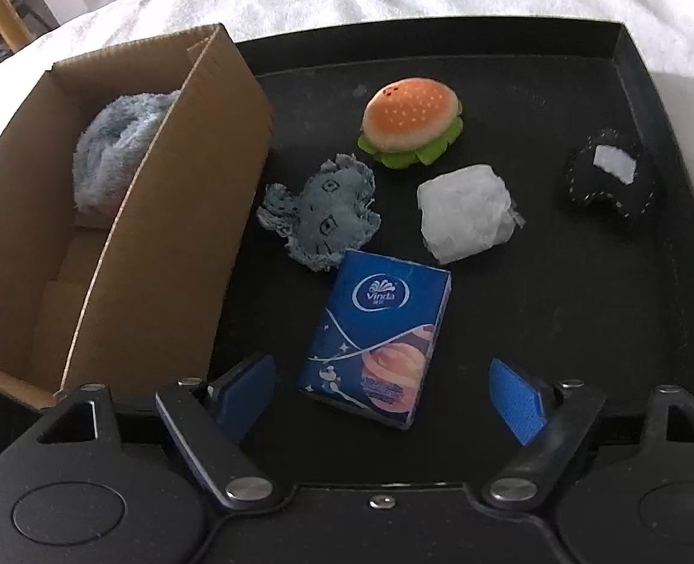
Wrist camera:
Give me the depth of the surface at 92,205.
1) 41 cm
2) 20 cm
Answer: 2
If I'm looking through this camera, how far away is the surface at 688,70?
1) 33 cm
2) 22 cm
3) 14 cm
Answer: 2
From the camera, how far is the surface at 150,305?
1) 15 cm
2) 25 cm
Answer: 1
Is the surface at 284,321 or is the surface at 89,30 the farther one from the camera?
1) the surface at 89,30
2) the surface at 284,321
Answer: 1
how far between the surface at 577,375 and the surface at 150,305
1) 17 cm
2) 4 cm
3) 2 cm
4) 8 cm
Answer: 1
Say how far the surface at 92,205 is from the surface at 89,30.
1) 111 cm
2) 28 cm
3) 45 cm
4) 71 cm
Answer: 3
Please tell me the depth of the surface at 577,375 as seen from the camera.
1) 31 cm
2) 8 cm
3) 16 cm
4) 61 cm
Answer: 3
